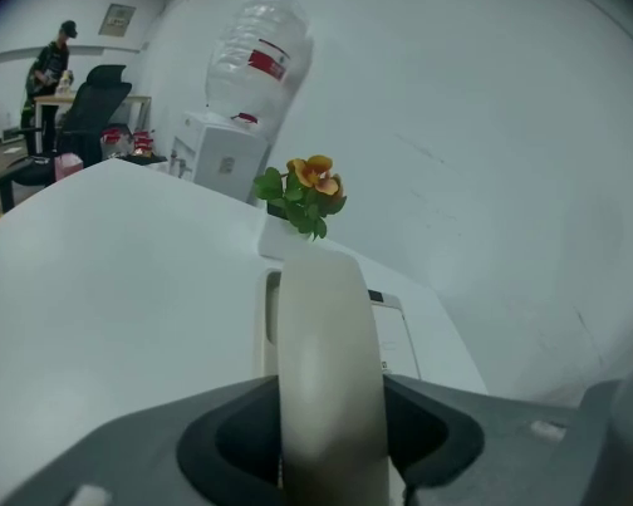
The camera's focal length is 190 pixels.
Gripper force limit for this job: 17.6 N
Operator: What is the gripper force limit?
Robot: 17.6 N
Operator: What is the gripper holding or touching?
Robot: The gripper has a cream telephone handset between its jaws.
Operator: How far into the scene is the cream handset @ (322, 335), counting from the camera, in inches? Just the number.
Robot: 2.7
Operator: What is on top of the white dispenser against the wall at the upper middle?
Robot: A large clear water bottle
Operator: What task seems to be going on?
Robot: Picking up or replacing a phone handset
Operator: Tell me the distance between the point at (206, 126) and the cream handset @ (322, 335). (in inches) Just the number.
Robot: 28.1
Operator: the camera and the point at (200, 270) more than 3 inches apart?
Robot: yes
